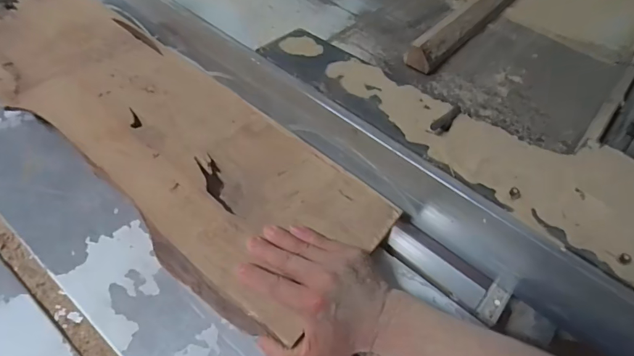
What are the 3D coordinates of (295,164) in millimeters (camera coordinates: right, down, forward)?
(-23, -16, 475)

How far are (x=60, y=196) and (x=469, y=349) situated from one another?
445 millimetres

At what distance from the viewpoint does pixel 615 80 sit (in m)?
0.686

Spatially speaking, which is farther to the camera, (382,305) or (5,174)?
(5,174)

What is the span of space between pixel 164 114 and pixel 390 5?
510 mm

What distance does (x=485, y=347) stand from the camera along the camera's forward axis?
0.307 meters

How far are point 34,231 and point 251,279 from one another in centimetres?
25.2

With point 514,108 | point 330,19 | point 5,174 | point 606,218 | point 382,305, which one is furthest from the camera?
point 330,19

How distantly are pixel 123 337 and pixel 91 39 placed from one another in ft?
1.356

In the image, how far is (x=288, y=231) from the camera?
414mm

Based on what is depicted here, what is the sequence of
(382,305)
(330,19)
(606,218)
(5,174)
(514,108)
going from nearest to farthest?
(382,305) < (606,218) < (5,174) < (514,108) < (330,19)

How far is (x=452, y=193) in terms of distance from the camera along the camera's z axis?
0.428m

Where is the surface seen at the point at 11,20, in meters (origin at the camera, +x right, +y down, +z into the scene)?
(-0.429, -0.223, 0.611)

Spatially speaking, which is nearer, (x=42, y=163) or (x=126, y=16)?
(x=42, y=163)

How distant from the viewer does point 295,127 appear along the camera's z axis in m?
0.545

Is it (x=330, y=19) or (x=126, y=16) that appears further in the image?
(x=330, y=19)

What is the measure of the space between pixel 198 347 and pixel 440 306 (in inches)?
9.54

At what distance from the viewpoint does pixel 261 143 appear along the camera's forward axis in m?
0.492

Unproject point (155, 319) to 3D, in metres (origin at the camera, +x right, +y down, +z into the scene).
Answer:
(-0.150, 0.133, 0.403)

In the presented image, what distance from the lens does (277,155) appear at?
48.1 cm

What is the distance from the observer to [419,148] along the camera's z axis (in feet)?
1.627

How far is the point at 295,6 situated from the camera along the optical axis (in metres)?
0.771

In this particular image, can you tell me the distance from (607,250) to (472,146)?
17.9 centimetres
